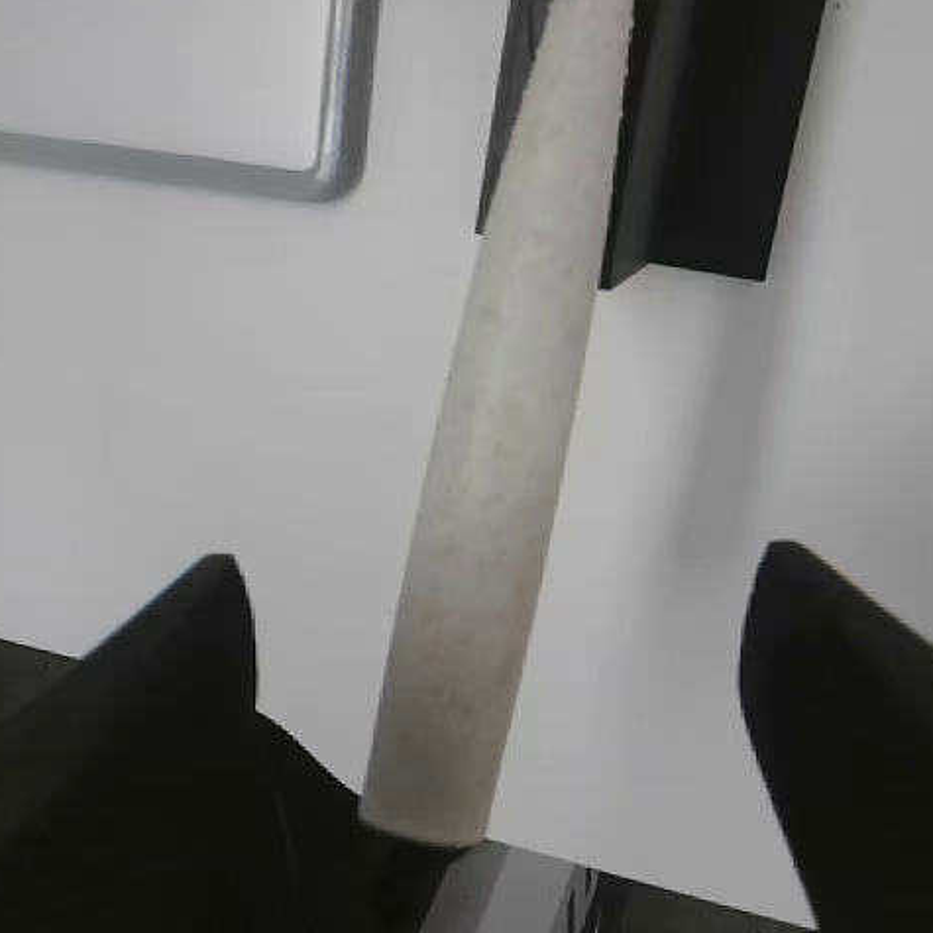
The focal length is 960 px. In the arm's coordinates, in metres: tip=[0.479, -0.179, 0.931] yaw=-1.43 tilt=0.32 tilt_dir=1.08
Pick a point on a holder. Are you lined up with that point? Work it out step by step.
Holder: at (712, 128)
Going straight down, the gripper lands at: (518, 597)
Offset right in the image ≈ 0.018 m
Offset up in the image ≈ 0.068 m
Image right, in the arm's axes = (cos(yaw), sin(yaw)) = (cos(-1.43), sin(-1.43)) = (0.140, -0.990)
Image up, in the arm's axes = (-sin(yaw), cos(yaw)) = (0.990, 0.140)
Move = offset right * image right + offset up * image up = 0.018 * (0.140, -0.990) + 0.068 * (0.990, 0.140) = (0.070, -0.008) m
Target = tip + move = (0.479, -0.179) + (0.070, -0.008) = (0.549, -0.187) m
Length of the move = sqrt(0.070^2 + (-0.008)^2) = 0.070 m
Lined up (within 0.02 m)? 0.070 >= 0.02, so no
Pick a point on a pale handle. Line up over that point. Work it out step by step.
Pale handle: at (495, 423)
Going straight down, the gripper lands at: (518, 597)
Offset right in the image ≈ -0.004 m
Offset up in the image ≈ 0.024 m
Image right, in the arm's axes = (cos(yaw), sin(yaw)) = (cos(-1.43), sin(-1.43)) = (0.140, -0.990)
Image up, in the arm's axes = (-sin(yaw), cos(yaw)) = (0.990, 0.140)
Move = offset right * image right + offset up * image up = -0.004 * (0.140, -0.990) + 0.024 * (0.990, 0.140) = (0.023, 0.007) m
Target = tip + move = (0.479, -0.179) + (0.023, 0.007) = (0.502, -0.172) m
Length of the move = sqrt(0.023^2 + 0.007^2) = 0.024 m
Lined up before moving (within 0.02 m)? 0.024 >= 0.02, so no
